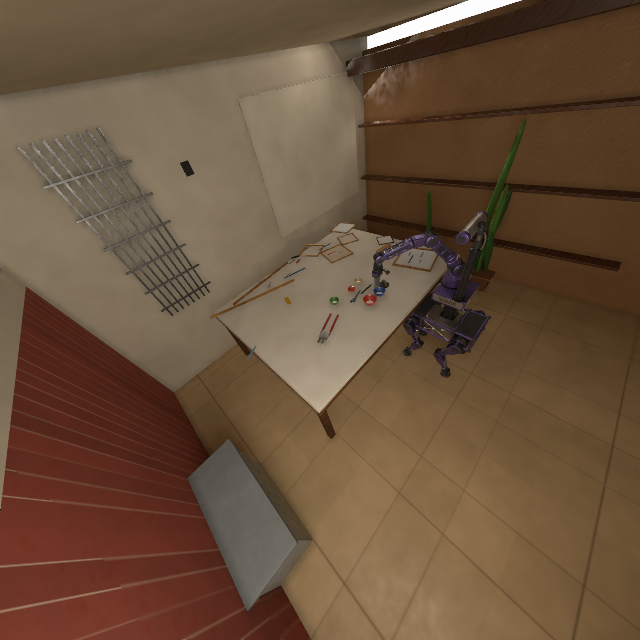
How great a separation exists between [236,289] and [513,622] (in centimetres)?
323.0

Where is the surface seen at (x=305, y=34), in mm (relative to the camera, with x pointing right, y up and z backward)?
(-105, 2069, -1649)

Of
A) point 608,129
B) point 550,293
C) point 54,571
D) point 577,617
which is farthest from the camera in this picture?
point 550,293

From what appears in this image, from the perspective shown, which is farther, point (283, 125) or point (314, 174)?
point (314, 174)

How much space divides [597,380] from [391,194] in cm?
305.6

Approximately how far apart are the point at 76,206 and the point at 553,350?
417.1 cm

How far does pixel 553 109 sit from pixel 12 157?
12.368 feet

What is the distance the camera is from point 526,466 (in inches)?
66.17

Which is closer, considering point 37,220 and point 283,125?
point 37,220

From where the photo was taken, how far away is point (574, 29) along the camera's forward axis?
163.7 cm

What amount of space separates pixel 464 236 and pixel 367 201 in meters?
2.838

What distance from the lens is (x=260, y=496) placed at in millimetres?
1349

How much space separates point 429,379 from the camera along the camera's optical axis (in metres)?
2.258

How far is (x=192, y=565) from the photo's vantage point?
981 mm

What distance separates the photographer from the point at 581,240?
7.420 feet

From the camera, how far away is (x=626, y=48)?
155.1cm

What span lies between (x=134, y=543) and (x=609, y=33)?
12.845 feet

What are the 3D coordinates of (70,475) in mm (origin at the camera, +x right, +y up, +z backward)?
(-890, -555, -812)

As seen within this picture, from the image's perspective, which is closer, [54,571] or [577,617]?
[54,571]

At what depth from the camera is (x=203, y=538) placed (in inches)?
46.29

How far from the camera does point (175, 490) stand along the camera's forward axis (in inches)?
50.31

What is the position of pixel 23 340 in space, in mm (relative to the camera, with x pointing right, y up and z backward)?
(-1472, -102, -1129)

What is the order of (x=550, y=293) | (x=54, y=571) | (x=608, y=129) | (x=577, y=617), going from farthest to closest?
(x=550, y=293)
(x=608, y=129)
(x=577, y=617)
(x=54, y=571)
